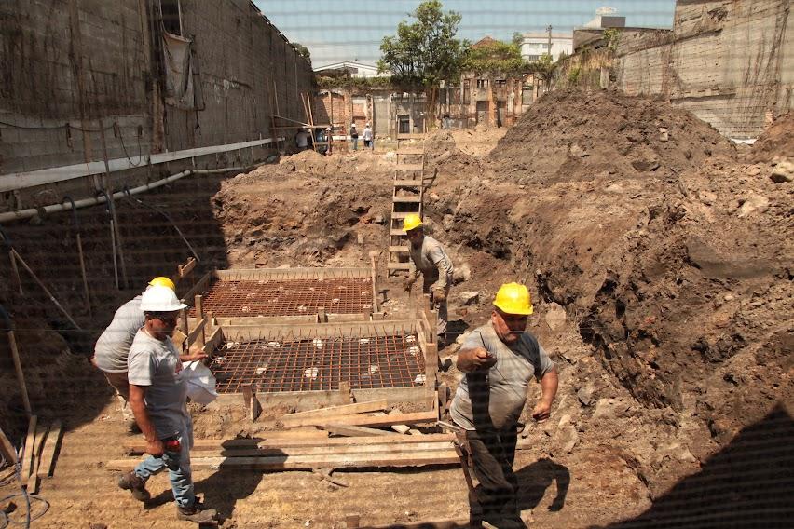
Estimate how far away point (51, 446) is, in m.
3.334
